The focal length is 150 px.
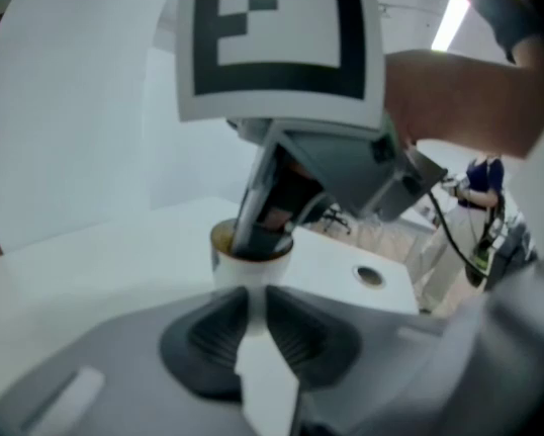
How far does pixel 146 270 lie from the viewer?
0.609 ft

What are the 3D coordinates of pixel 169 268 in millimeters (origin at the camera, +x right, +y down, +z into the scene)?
(-160, 83, 204)

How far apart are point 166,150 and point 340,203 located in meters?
0.644

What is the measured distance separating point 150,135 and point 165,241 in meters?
0.425

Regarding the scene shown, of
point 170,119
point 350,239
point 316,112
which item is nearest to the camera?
point 316,112

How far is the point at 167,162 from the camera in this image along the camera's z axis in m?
0.494

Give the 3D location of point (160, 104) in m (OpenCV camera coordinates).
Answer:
(-0.392, -0.409, 0.378)

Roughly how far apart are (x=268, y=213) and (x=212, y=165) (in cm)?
70.9

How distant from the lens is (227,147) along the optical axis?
73.3cm

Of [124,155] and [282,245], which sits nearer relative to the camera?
[282,245]

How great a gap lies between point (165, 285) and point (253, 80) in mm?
243

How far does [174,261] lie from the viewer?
0.221 m

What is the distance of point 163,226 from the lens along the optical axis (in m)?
0.309

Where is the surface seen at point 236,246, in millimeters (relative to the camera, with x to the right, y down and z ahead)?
(-27, 22, 113)

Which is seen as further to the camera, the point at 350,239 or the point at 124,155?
the point at 350,239

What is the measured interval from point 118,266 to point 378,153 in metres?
0.333

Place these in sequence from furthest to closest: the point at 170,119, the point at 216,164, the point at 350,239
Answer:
the point at 350,239 → the point at 216,164 → the point at 170,119

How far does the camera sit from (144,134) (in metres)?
0.375

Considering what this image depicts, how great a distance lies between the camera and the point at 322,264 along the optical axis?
0.275 meters

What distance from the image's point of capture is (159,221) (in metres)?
0.324

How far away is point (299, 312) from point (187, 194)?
27.81 inches

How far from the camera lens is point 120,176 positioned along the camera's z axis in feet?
0.854

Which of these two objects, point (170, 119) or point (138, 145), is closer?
point (138, 145)
